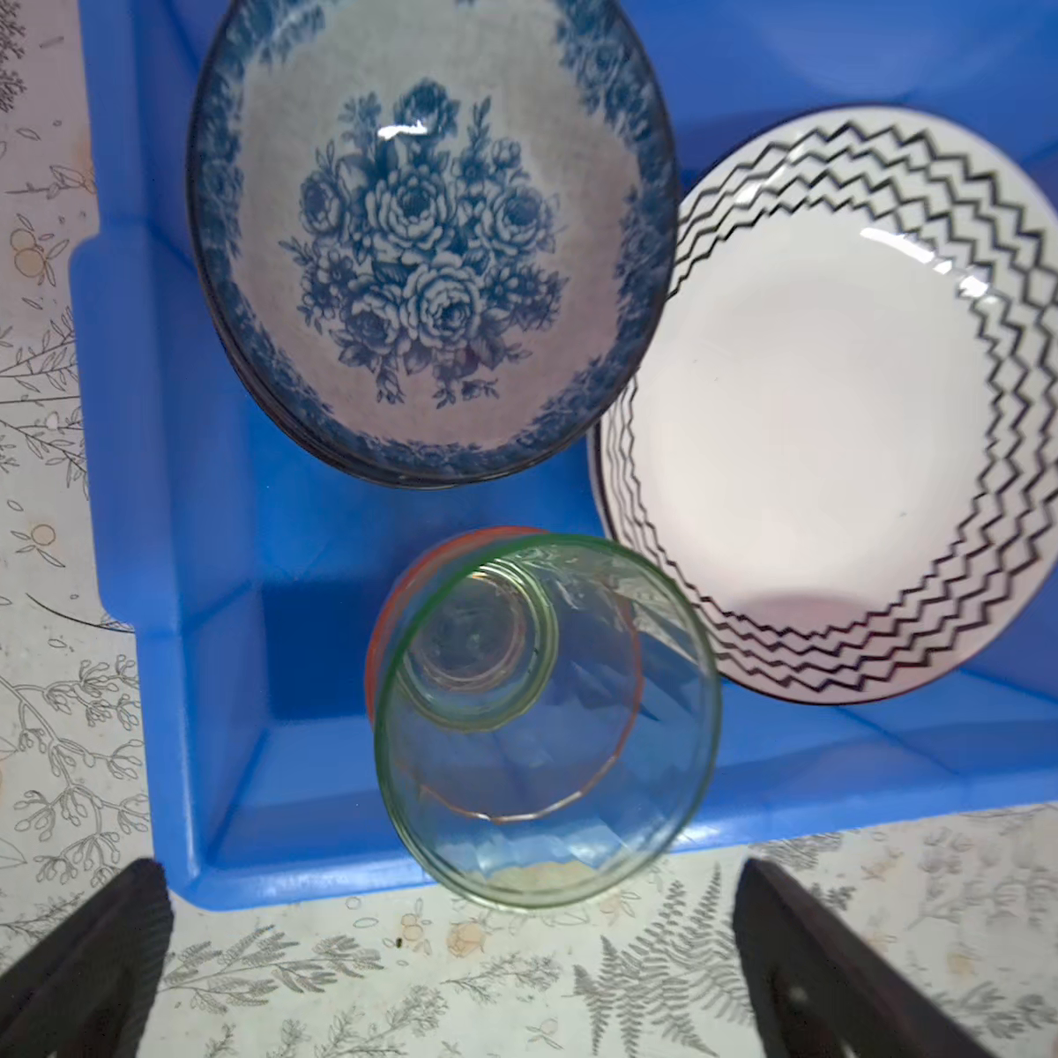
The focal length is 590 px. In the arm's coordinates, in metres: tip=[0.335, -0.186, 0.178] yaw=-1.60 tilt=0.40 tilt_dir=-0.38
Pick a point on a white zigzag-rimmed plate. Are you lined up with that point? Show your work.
White zigzag-rimmed plate: pixel (846, 438)
Where the gripper would land: (423, 786)
Error right in the image: about 0.200 m
Error up in the image: about 0.085 m
Image right, in the arm's axes = (cos(yaw), sin(yaw)) = (cos(-1.60), sin(-1.60)) = (-0.029, -1.000)
Image up, in the arm's axes = (-sin(yaw), cos(yaw)) = (1.000, -0.029)
Move = error right * image right + error up * image up = 0.200 * (-0.029, -1.000) + 0.085 * (1.000, -0.029) = (0.079, -0.202) m
Target = tip + move = (0.335, -0.186) + (0.079, -0.202) = (0.414, -0.388) m
Length of the move = sqrt(0.079^2 + (-0.202)^2) = 0.217 m
Lined up (within 0.02 m)? 0.217 >= 0.02, so no
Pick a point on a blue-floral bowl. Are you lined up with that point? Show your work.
Blue-floral bowl: pixel (435, 182)
Where the gripper would land: (423, 786)
Error right in the image: about 0.011 m
Error up in the image: about 0.147 m
Image right, in the arm's axes = (cos(yaw), sin(yaw)) = (cos(-1.60), sin(-1.60)) = (-0.029, -1.000)
Image up, in the arm's axes = (-sin(yaw), cos(yaw)) = (1.000, -0.029)
Move = error right * image right + error up * image up = 0.011 * (-0.029, -1.000) + 0.147 * (1.000, -0.029) = (0.147, -0.015) m
Target = tip + move = (0.335, -0.186) + (0.147, -0.015) = (0.482, -0.201) m
Length of the move = sqrt(0.147^2 + (-0.015)^2) = 0.148 m
Lined up (within 0.02 m)? 0.148 >= 0.02, so no
